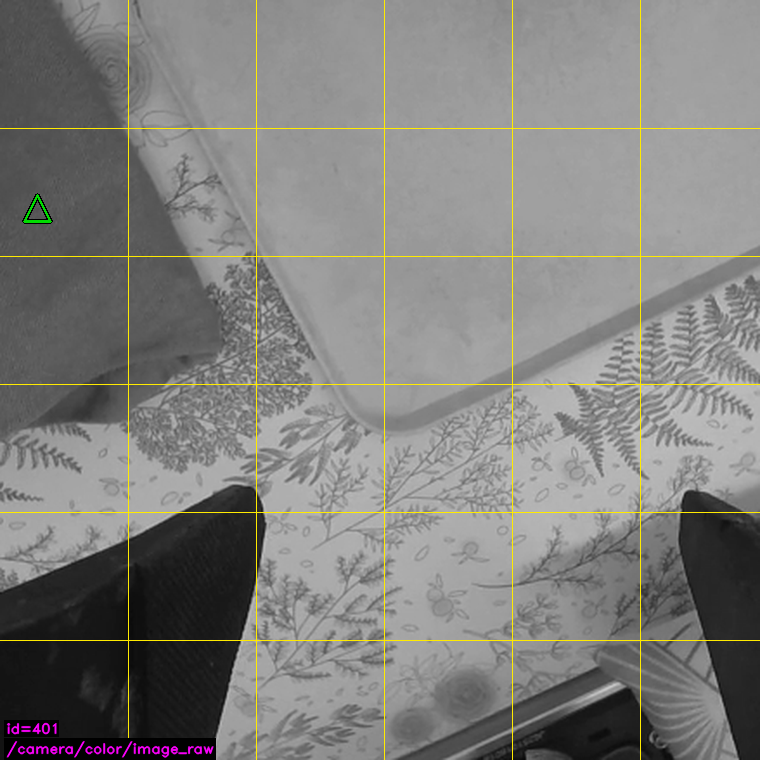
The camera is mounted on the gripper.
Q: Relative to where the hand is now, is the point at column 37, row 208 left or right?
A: Left
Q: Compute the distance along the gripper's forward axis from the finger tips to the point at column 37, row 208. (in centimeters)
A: 19.1 cm
